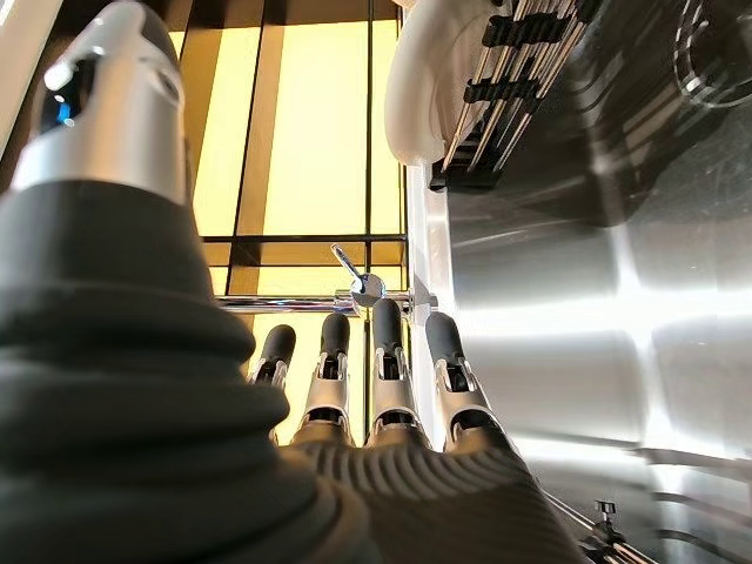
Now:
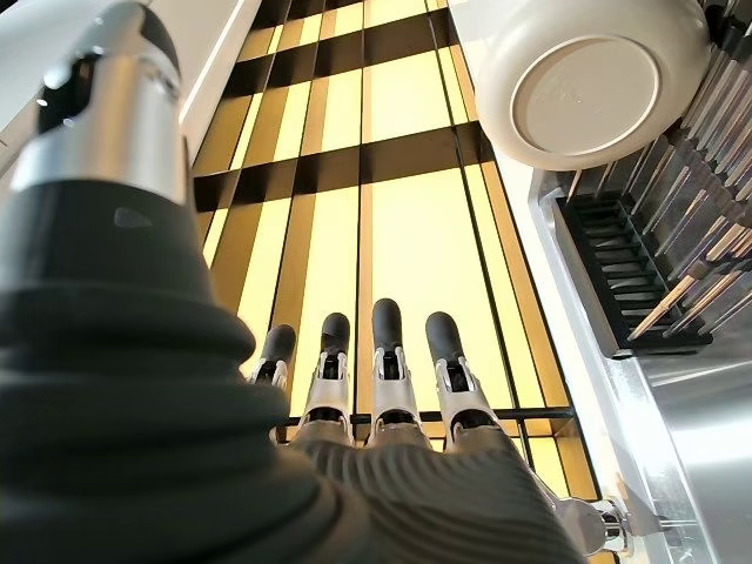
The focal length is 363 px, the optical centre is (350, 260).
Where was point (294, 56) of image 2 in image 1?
out of view
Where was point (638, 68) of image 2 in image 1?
out of view
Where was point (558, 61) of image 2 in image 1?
out of view
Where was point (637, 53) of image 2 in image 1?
out of view
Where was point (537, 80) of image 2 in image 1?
out of view
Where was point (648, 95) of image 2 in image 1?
out of view
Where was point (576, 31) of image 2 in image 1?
out of view
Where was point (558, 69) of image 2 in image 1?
out of view
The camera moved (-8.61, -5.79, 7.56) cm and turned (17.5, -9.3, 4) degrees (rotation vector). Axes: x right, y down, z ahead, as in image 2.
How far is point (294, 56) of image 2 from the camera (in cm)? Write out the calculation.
In image 1: out of view, so can't triangulate
Depth by eye: about 133.3 cm
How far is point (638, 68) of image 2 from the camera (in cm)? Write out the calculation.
In image 1: out of view, so can't triangulate
Depth by eye: about 29.9 cm
